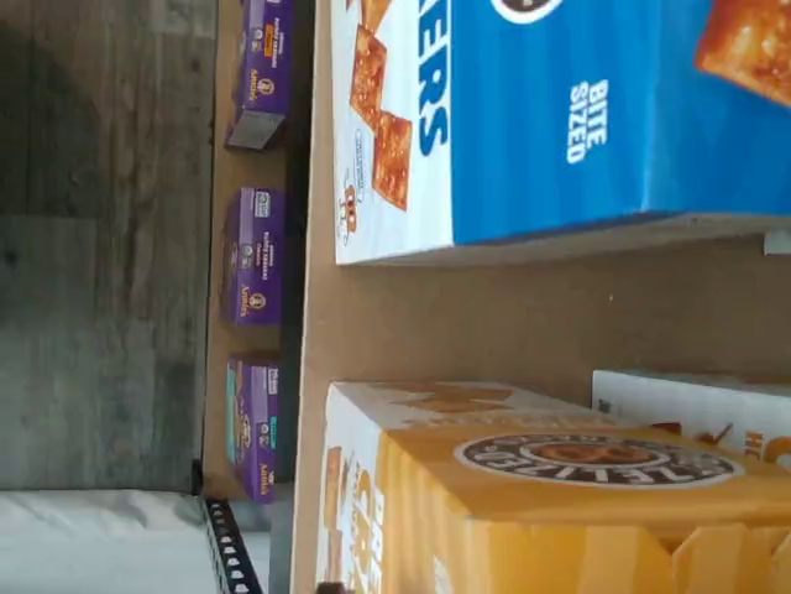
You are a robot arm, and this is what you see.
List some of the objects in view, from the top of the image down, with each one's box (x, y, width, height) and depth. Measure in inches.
- blue cracker box: [331, 0, 460, 264]; 6.5 in
- purple snack box: [226, 0, 66, 150]; 29.6 in
- purple snack box: [222, 188, 64, 137]; 29.5 in
- purple snack box: [226, 356, 53, 148]; 29.7 in
- white box: [592, 370, 199, 99]; 10.4 in

